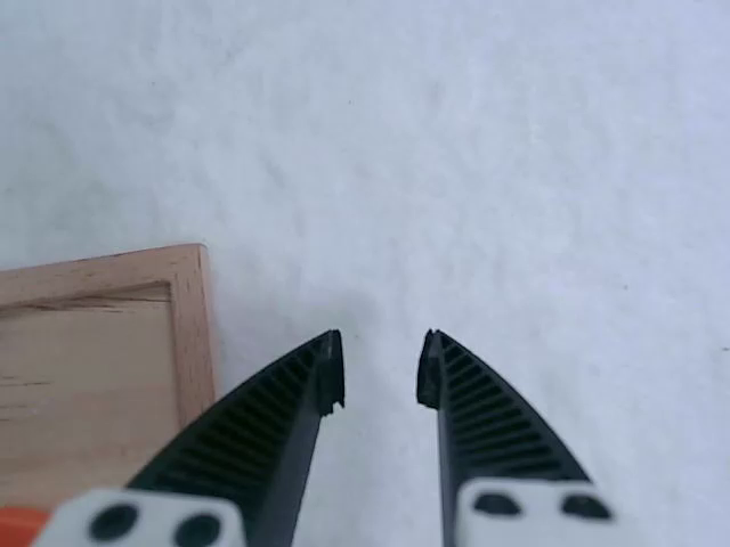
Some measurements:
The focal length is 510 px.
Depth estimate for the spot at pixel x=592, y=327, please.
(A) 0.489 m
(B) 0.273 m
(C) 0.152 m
C
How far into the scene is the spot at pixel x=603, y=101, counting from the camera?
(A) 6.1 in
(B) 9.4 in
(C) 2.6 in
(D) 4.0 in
A
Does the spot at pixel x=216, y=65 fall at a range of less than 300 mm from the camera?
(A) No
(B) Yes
B
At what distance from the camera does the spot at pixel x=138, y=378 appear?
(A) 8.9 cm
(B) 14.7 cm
B
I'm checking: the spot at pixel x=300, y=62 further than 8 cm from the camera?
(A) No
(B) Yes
B
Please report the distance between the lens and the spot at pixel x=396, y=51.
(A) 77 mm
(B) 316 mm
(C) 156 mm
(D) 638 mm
C
